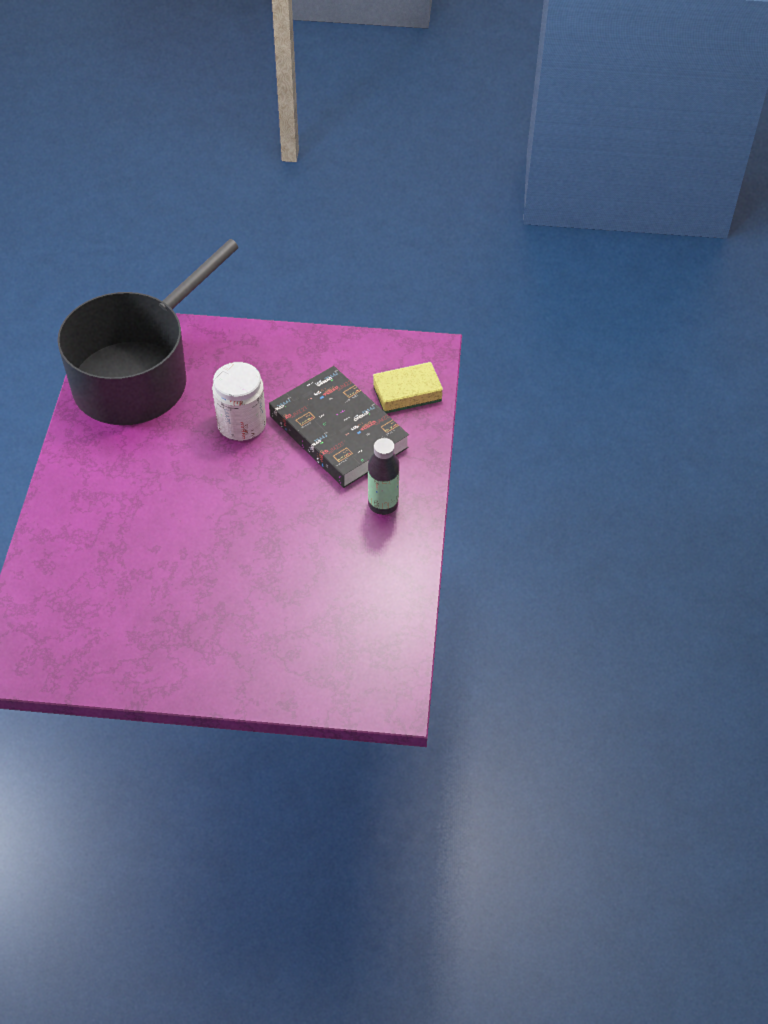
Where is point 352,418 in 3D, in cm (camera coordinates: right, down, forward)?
(-5.1, -15.3, 223.4)

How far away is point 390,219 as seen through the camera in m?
3.662

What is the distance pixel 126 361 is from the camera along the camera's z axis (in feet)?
7.702

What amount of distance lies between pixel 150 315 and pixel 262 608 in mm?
593

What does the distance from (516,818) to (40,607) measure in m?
1.046

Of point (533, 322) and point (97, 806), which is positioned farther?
point (533, 322)

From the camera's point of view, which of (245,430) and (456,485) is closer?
(245,430)

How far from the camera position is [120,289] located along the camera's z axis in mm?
3485

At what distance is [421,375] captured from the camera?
2.296m

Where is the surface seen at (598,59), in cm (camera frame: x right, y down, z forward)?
(50.8, -107.2, 323.8)

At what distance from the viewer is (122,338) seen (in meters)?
2.368

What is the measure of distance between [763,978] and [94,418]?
152.0 cm

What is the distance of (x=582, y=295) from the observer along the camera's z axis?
3.488 meters

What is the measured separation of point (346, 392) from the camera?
7.444 feet

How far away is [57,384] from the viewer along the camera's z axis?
10.764 feet

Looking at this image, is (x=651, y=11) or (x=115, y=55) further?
(x=115, y=55)

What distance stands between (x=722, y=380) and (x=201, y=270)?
59.55 inches

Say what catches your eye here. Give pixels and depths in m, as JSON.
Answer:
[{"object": "jar", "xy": [239, 401], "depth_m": 2.171}, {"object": "sponge", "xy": [407, 387], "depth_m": 2.279}]
